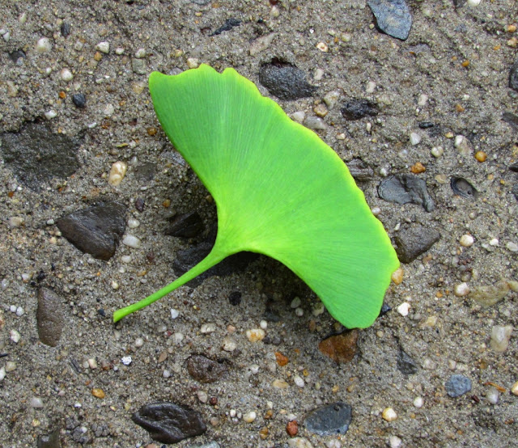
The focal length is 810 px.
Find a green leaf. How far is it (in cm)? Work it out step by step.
Pixel: (273, 192)
Edge pixels: (159, 73), (380, 306)
Apparent span = √((380 - 159)² + (306 - 73)²) = 321 px
Physical span ≈ 6.5 cm
Distance = focal length × physical span / apparent span = 810 × 6.5 / 321 = 16.4 cm
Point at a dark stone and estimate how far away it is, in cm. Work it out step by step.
Pixel: (169, 421)
Edge pixels: (131, 416), (206, 428)
Apparent span = √((206 - 131)² + (428 - 416)²) = 76 px
Physical span ≈ 1.6 cm
Distance = focal length × physical span / apparent span = 810 × 1.6 / 76 = 17.1 cm
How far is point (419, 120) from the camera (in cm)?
18.4
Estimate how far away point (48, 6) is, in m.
0.18
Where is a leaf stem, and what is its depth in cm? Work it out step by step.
Pixel: (175, 285)
Edge pixels: (113, 321), (226, 252)
Apparent span = √((226 - 113)² + (321 - 252)²) = 132 px
Physical span ≈ 2.8 cm
Distance = focal length × physical span / apparent span = 810 × 2.8 / 132 = 17.2 cm
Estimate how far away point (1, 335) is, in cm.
17.6
